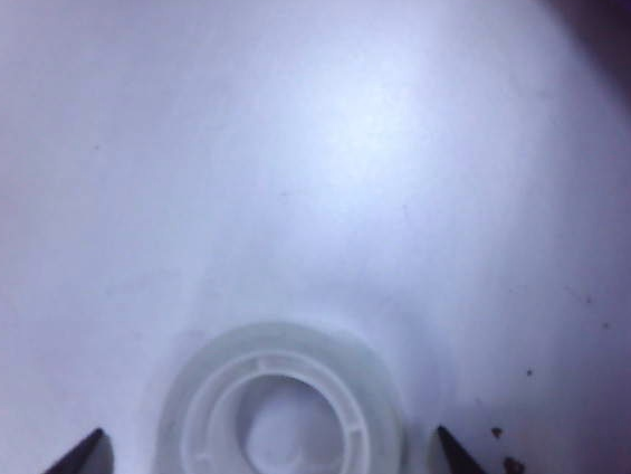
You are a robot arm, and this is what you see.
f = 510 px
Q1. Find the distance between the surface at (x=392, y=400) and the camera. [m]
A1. 0.110

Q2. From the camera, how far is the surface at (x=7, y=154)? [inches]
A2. 5.4

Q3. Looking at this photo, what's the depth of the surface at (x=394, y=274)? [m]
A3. 0.113

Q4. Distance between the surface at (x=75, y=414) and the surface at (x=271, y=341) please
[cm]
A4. 5.3

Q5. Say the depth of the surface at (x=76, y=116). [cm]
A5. 13.5

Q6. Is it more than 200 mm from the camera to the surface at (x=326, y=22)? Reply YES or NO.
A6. NO.

